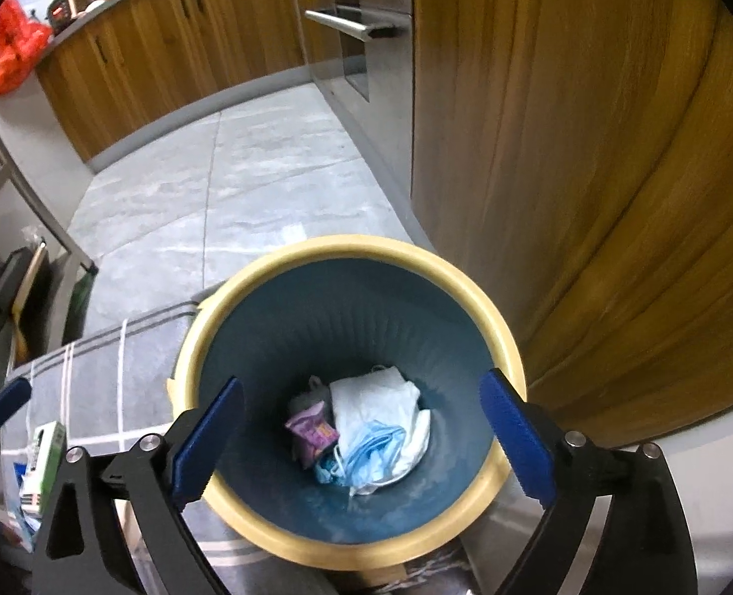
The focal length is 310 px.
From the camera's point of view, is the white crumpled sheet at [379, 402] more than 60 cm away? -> No
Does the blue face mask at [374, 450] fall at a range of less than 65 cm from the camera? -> Yes
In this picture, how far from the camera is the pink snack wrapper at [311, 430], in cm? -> 34.0 cm
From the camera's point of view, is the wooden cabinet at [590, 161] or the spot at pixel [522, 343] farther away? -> The spot at pixel [522, 343]
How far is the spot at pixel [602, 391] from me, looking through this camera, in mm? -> 181 mm
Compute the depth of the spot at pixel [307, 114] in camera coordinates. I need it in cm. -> 96.2 cm
